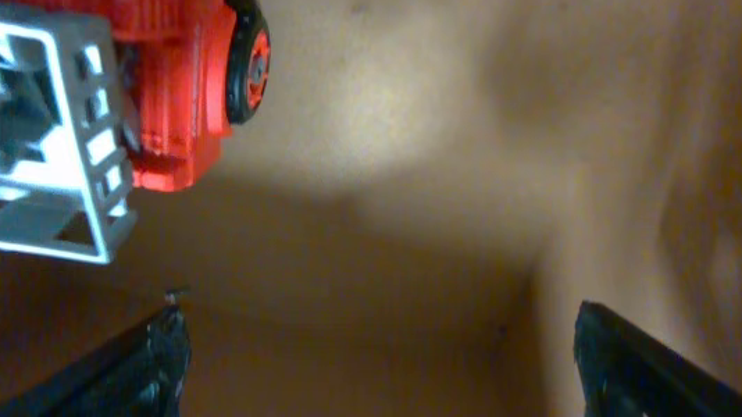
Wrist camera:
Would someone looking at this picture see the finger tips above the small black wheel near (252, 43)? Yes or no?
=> No.
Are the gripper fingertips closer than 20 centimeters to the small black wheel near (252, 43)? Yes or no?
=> Yes.
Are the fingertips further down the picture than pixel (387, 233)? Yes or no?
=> Yes.
